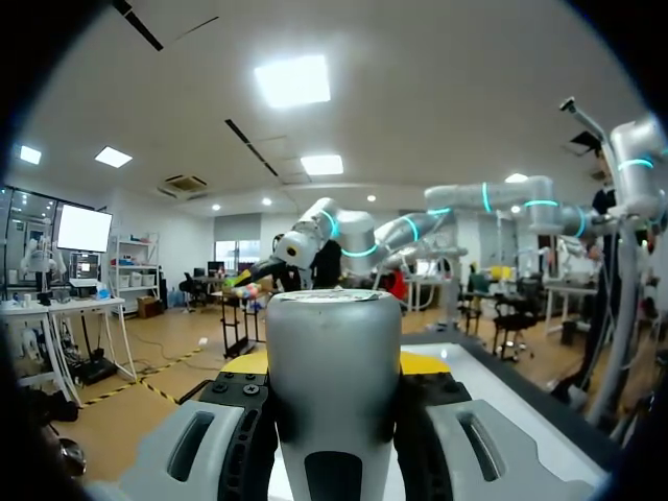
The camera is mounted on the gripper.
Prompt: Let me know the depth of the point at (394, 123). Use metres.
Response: 2.158 metres

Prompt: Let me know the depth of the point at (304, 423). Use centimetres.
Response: 6.6 centimetres

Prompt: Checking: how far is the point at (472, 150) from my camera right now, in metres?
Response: 2.464 metres

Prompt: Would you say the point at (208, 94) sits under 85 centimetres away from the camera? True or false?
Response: False

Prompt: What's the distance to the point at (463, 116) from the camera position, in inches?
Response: 70.3 inches

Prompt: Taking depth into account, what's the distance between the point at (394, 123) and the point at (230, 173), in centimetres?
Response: 273.6 centimetres

